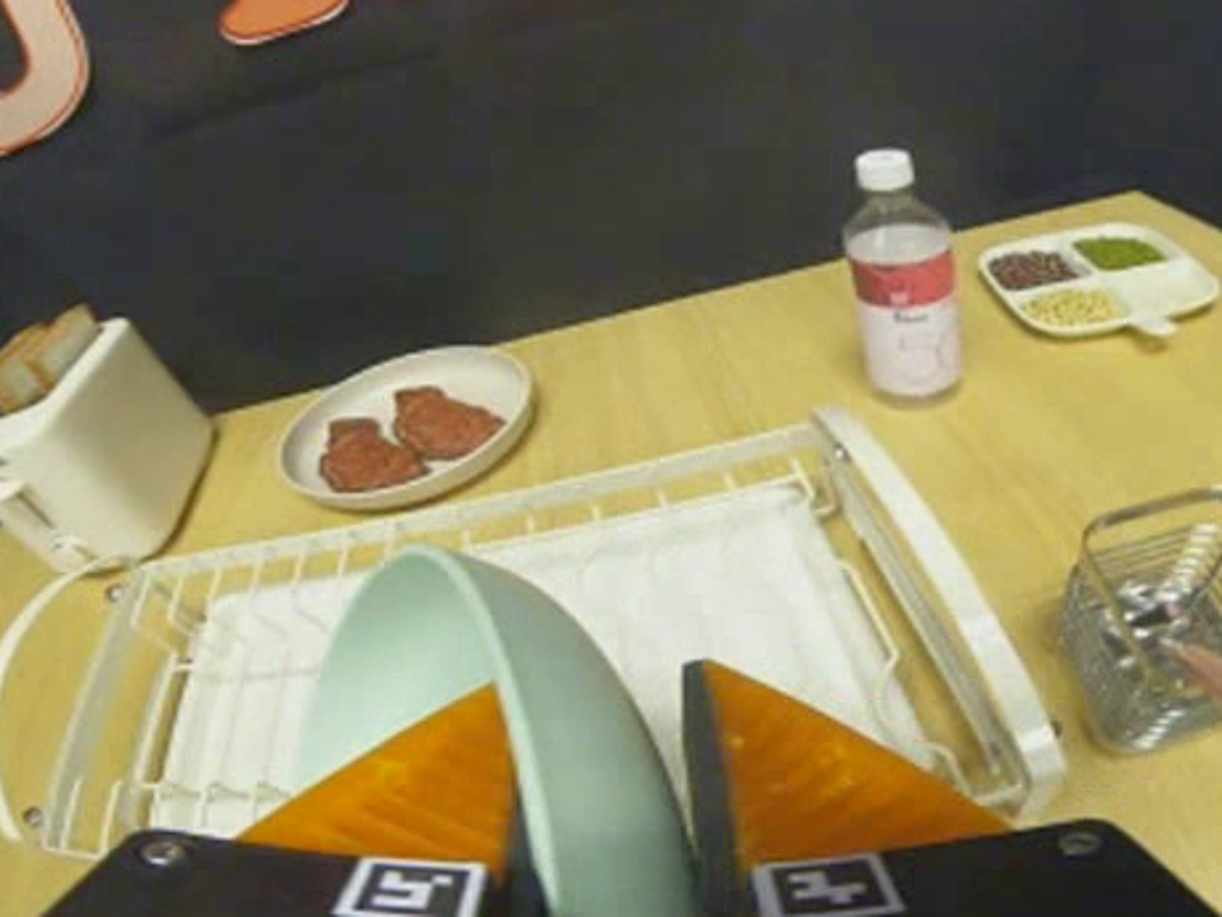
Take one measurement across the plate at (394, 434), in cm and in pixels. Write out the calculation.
Actual span: about 19.7 cm
Edges: (282, 472), (531, 389)
Apparent span = sqrt((531 - 282)^2 + (472 - 389)^2) = 262 px
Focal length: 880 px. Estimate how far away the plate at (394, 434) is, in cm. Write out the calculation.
Depth = focal length * actual span / apparent span = 880 * 19.7 / 262 = 66.2 cm
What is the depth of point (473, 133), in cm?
66.4
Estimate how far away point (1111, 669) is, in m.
0.294
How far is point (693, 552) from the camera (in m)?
0.467
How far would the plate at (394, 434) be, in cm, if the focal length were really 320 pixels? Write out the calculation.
Depth = focal length * actual span / apparent span = 320 * 19.7 / 262 = 24.1 cm
